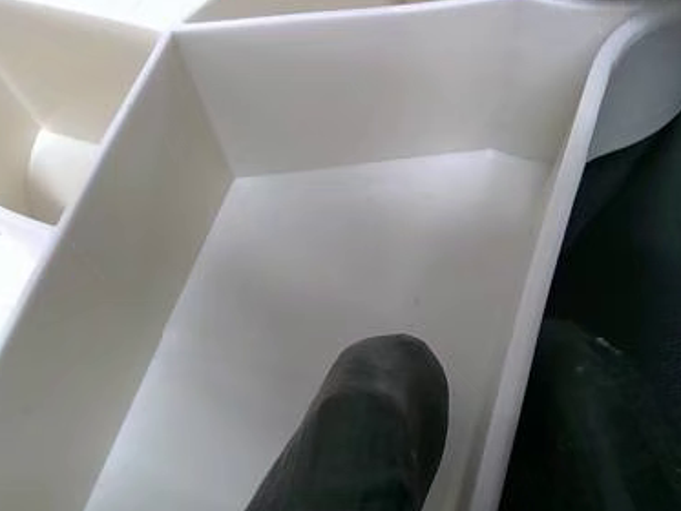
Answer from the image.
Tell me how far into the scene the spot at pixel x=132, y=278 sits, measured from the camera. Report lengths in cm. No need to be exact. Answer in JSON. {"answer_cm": 13}
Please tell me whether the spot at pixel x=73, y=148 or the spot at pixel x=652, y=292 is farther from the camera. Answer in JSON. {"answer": "spot at pixel x=73, y=148"}
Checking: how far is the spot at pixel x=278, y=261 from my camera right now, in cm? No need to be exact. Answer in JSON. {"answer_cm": 14}
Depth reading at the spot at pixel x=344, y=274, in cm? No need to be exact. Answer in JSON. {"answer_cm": 14}
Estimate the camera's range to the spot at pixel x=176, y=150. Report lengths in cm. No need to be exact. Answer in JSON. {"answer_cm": 13}
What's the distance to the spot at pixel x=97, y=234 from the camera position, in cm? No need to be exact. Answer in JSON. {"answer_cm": 12}
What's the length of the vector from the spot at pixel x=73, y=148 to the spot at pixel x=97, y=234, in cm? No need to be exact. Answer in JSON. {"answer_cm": 4}
